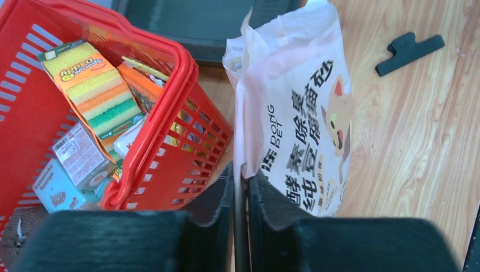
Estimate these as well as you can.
With respect to the gripper tips, the lateral displacement of the black clip located at (407,50) is 25.6cm right.
With respect to the gripper tips, the lateral displacement of the bag located at (284,62) is 2.8cm right.
Counting only the direction the gripper points, the bag located at (284,62) is ahead of the jaw tips by 6.1cm.
Depth-wise, along the approach, the black clip located at (407,50) lies in front of the fingers by 26.6cm.
